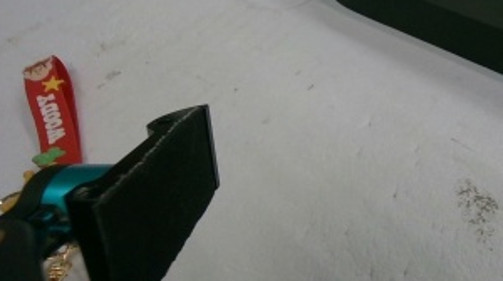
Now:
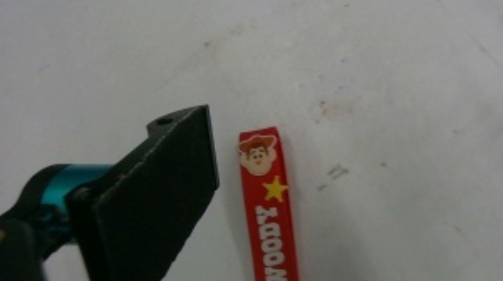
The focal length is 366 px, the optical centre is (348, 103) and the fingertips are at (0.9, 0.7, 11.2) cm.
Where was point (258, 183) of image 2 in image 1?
[38, 84]
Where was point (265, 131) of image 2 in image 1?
[47, 58]
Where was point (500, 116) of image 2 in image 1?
[228, 16]
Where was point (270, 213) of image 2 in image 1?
[49, 98]
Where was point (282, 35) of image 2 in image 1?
[73, 20]
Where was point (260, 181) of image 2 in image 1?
[40, 82]
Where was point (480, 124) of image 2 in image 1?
[214, 23]
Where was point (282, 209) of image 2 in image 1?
[59, 95]
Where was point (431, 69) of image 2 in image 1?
[182, 7]
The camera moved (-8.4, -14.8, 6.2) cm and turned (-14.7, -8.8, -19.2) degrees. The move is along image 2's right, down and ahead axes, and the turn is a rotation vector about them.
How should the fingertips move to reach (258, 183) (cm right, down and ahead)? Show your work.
Match in image 1: (38, 84)
Lens distortion: small
With the camera's turn undone = (38, 84) rotated by (14.7, 8.8, 19.2) degrees = (141, -96)
Parallax in y = -96 - 183 = -279 px
Pixels from centre = -96 - 103 = -199 px
Depth = (focal length * move down - pixels from centre * move ahead) / parallax = (366 * (-14.8) - (-199) * 6.2) / (-279) = (-5416.8 - (-1233.8)) / (-279) = -4183 / (-279) = 15.0 cm
Right of the camera = (x - centre x) * depth / focal length = (258 - 348) * 15.0 / 366 = -3.7 cm
Down from the camera = (y - centre y) * depth / focal length = (183 - 103) * 15.0 / 366 = 3.3 cm
From the fingertips = (right, down, depth) - fingertips = (-3.7, 3.3, 15.0) - (0.9, 0.7, 11.2) = (-4.6, 2.6, 3.8) cm
Between the fingers? no
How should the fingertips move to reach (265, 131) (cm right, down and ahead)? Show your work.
Match in image 1: (47, 58)
Lens distortion: small
With the camera's turn undone = (47, 58) rotated by (14.7, 8.8, 19.2) degrees = (153, -121)
Parallax in y = -121 - 131 = -252 px
Pixels from centre = -121 - 103 = -224 px
Depth = (focal length * move down - pixels from centre * move ahead) / parallax = (366 * (-14.8) - (-224) * 6.2) / (-252) = (-5416.8 - (-1388.8)) / (-252) = -4028 / (-252) = 16.0 cm
Right of the camera = (x - centre x) * depth / focal length = (265 - 348) * 16.0 / 366 = -3.6 cm
Down from the camera = (y - centre y) * depth / focal length = (131 - 103) * 16.0 / 366 = 1.2 cm
From the fingertips = (right, down, depth) - fingertips = (-3.6, 1.2, 16.0) - (0.9, 0.7, 11.2) = (-4.5, 0.5, 4.8) cm
Between the fingers? no
